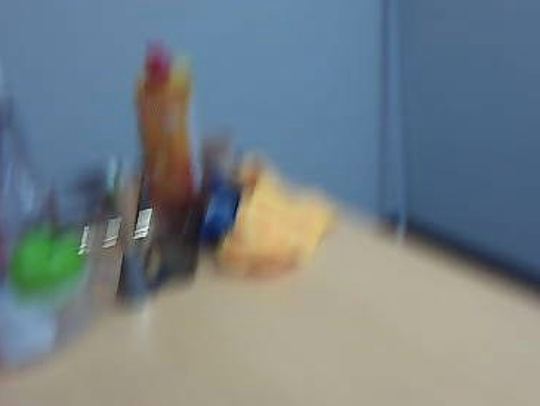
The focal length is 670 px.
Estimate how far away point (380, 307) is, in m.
0.796
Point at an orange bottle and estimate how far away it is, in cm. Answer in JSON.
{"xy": [163, 94], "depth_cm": 90.1}
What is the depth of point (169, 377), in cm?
69.2
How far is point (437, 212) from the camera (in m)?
2.590
